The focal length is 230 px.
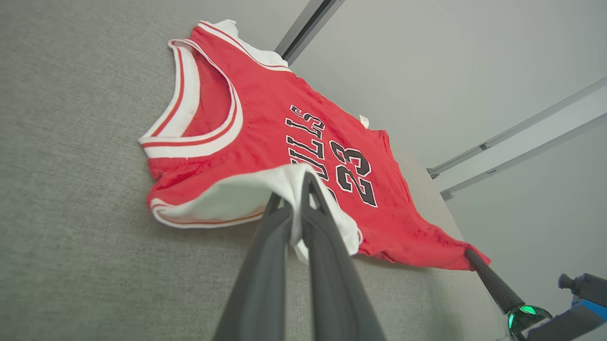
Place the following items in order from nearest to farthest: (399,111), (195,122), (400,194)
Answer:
(195,122), (400,194), (399,111)

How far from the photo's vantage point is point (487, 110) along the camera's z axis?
37.65 inches

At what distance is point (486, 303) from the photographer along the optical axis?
1.482 feet

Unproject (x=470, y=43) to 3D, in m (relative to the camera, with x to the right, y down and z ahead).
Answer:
(0.528, -0.380, 0.713)

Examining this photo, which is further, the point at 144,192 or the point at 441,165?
the point at 441,165

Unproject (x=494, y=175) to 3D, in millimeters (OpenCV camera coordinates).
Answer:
(974, 63, 1151)

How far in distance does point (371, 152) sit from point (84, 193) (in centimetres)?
39.0

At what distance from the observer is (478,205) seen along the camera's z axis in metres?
1.207

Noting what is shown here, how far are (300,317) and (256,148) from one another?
159 millimetres

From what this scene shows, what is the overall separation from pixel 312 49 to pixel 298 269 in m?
0.657

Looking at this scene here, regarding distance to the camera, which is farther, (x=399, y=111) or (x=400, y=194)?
(x=399, y=111)

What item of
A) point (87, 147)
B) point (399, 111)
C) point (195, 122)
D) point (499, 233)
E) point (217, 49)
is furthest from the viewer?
point (499, 233)

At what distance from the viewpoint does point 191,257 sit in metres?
0.160

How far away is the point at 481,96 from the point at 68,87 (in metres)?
1.158

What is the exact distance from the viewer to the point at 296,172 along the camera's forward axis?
9.7 centimetres

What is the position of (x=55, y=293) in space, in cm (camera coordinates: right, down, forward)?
(-12.9, 6.8, 11.1)

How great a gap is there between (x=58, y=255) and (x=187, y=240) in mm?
68

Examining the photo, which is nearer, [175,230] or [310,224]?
[310,224]

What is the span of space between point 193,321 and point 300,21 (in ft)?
2.257

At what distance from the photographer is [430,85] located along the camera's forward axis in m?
0.832

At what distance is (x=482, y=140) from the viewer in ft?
3.666

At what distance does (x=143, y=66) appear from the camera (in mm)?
213

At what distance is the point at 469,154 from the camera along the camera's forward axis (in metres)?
1.193
